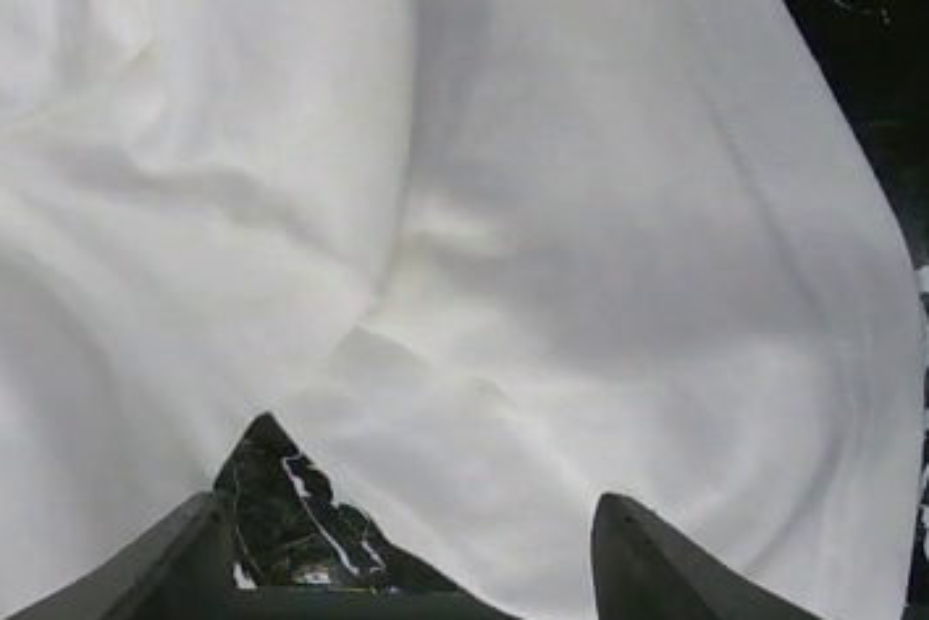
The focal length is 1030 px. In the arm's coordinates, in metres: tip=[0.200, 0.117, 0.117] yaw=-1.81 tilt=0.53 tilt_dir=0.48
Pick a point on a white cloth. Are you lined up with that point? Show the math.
White cloth: at (135, 98)
Where the gripper would land: (575, 277)
Offset right in the picture ≈ -0.103 m
Offset up in the picture ≈ 0.036 m
Picture right, in the arm's axes = (cos(yaw), sin(yaw)) = (cos(-1.81), sin(-1.81)) = (-0.237, -0.972)
Picture up, in the arm's axes = (-sin(yaw), cos(yaw)) = (0.972, -0.237)
Move = offset right × picture right + offset up × picture up = -0.103 × (-0.237, -0.972) + 0.036 × (0.972, -0.237) = (0.059, 0.092) m
Goal = tip + move = (0.200, 0.117) + (0.059, 0.092) = (0.259, 0.209) m
Distance to move = √(0.059² + 0.092²) = 0.109 m
Lined up (within 0.02 m)? 0.109 ≥ 0.02, so no
